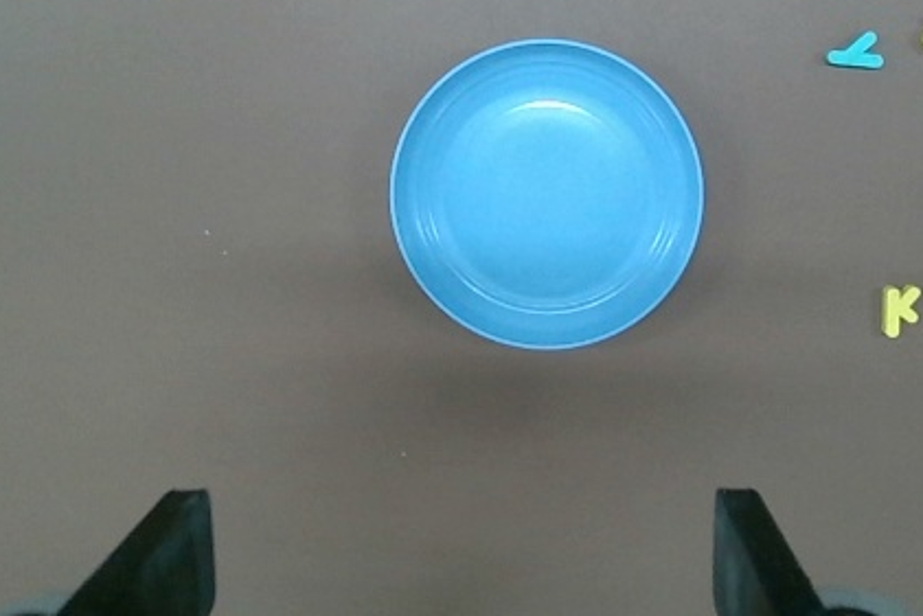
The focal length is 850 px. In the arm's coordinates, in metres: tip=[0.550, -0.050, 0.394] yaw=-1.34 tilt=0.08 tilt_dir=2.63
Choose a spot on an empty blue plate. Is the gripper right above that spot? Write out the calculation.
Empty blue plate: at (549, 194)
Where the gripper would land: (538, 192)
Gap right in the image: about 0.007 m
Gap up in the image: about -0.002 m
Image right, in the arm's axes = (cos(yaw), sin(yaw)) = (cos(-1.34), sin(-1.34)) = (0.229, -0.973)
Image up, in the arm's axes = (-sin(yaw), cos(yaw)) = (0.973, 0.229)
Move = gap right * image right + gap up * image up = 0.007 * (0.229, -0.973) + (-0.002) * (0.973, 0.229) = (0.000, -0.007) m
New position = tip + move = (0.550, -0.050) + (0.000, -0.007) = (0.550, -0.057) m
Length of the move = sqrt(0.000^2 + (-0.007)^2) = 0.007 m
Lined up (within 0.02 m)? 0.007 < 0.02, so yes
